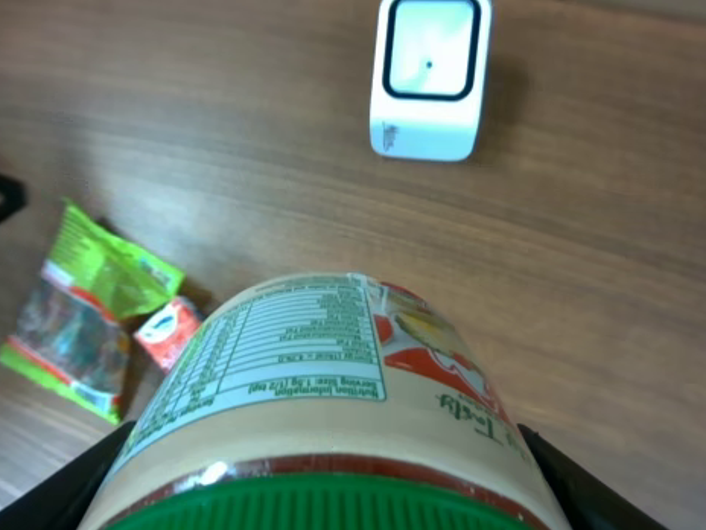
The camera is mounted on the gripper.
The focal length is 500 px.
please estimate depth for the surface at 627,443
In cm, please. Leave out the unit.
39

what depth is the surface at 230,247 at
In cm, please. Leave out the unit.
46

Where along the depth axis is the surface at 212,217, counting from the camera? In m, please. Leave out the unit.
0.47

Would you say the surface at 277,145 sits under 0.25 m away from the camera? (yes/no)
no

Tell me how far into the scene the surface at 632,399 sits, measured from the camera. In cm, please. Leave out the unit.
40

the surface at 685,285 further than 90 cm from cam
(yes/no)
no

